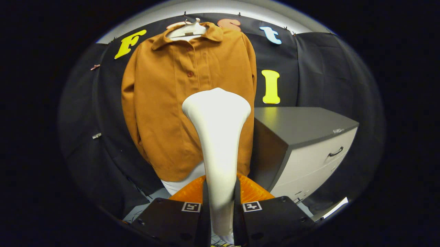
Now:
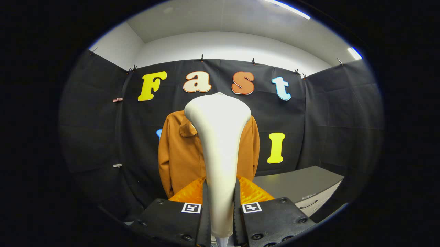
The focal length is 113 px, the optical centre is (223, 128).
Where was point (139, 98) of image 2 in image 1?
[115, 57]
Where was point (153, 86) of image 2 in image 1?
[131, 43]
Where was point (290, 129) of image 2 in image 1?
[284, 70]
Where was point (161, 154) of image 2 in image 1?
[127, 80]
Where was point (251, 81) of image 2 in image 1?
[238, 25]
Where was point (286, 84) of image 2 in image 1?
[276, 33]
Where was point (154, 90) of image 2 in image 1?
[132, 44]
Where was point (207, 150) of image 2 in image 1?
moved
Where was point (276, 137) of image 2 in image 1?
[270, 74]
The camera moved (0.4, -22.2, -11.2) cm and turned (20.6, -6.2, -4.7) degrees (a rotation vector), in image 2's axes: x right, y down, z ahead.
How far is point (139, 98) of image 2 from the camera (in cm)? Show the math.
Match in image 1: (115, 57)
Lens distortion: too large to triangulate
Depth ≈ 76.2 cm
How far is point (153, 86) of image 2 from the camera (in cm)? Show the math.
Match in image 1: (131, 43)
Lens distortion: too large to triangulate
Depth ≈ 78.4 cm
